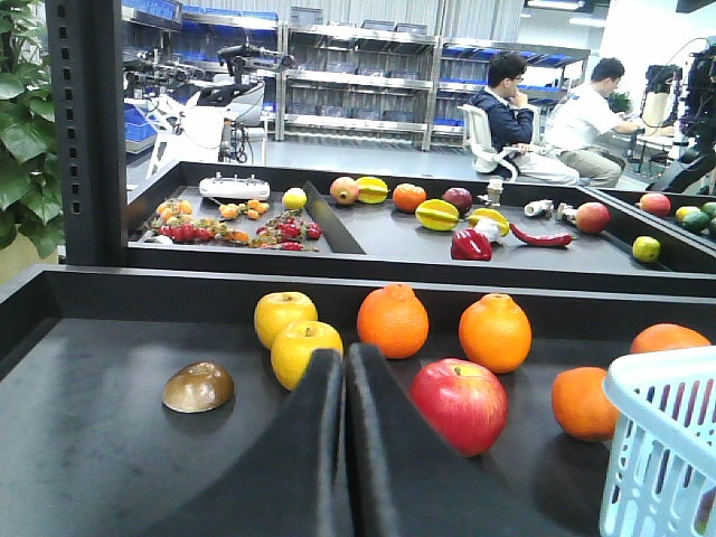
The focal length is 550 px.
**Question:** What's the depth to the spot at x=486, y=288, in inches? Just the number.
**Answer:** 31.8

**Question:** What depth would a depth sensor at the camera report for the spot at x=69, y=420, in inches? Just the number.
**Answer:** 21.2

**Question:** Along the viewing direction, how far away is the spot at x=47, y=178, in inches? Just the number.
**Answer:** 83.9

**Question:** I'd like the distance from the camera to the spot at x=510, y=200. I need it in inches. Just the number.
**Answer:** 63.0

**Question:** Distance from camera: which is greater, the spot at x=295, y=308 or the spot at x=632, y=413?
**Answer:** spot at x=295, y=308

